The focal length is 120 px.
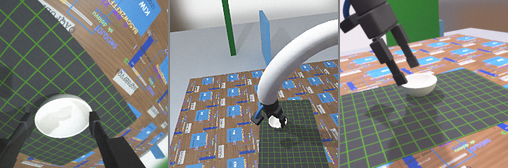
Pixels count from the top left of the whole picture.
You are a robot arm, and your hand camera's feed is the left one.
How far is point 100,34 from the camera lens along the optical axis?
15.8 cm

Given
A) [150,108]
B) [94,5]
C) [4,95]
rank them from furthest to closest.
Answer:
[150,108] > [4,95] > [94,5]

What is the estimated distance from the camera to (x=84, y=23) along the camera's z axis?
145 millimetres

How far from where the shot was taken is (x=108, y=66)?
18.8 centimetres

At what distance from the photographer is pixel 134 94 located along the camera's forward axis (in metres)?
0.24

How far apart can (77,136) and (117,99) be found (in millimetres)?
119

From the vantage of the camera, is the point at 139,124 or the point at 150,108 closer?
the point at 150,108

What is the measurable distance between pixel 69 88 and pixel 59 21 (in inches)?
3.92

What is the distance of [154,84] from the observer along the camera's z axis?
0.25m

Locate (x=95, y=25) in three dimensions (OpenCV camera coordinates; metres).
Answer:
(0.017, -0.077, 0.151)

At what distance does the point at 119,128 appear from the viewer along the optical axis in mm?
291

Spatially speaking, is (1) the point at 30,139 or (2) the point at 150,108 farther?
(2) the point at 150,108

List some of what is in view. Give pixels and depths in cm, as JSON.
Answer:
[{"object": "bowl", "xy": [63, 116], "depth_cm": 20.8}]

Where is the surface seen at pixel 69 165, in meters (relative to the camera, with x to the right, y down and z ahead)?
(-0.039, 0.270, 0.343)

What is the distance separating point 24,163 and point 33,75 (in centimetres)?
29.9

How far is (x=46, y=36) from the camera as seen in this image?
0.458 feet

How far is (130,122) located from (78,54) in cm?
22.7

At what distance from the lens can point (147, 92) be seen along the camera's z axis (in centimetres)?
25.1
